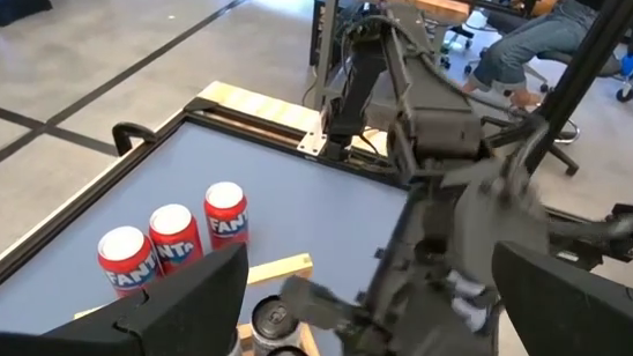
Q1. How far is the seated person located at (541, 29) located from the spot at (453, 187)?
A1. About 232.2 cm.

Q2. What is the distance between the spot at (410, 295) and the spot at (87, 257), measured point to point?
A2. About 58.2 cm.

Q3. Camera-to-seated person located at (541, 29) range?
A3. About 206.1 cm.

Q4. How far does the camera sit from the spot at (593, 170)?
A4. About 232.3 cm.

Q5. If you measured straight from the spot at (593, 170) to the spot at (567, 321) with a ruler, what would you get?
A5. About 285.0 cm.

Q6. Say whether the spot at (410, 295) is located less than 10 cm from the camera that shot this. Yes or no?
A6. No.

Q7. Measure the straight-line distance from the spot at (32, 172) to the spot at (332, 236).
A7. About 179.2 cm.

